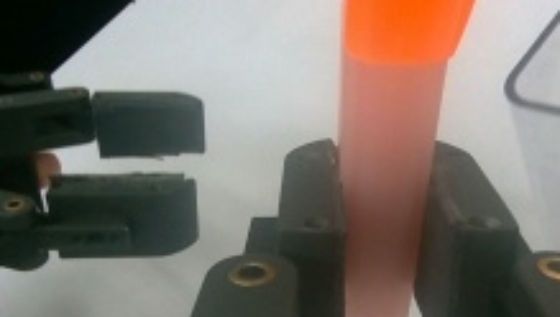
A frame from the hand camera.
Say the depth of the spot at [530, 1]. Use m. 0.287 m
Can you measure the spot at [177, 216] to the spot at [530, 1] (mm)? 227 mm
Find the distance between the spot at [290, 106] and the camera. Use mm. 320 mm
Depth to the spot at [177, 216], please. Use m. 0.163 m
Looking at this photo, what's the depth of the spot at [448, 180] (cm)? 8.8 cm
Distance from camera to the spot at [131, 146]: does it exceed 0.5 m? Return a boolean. False
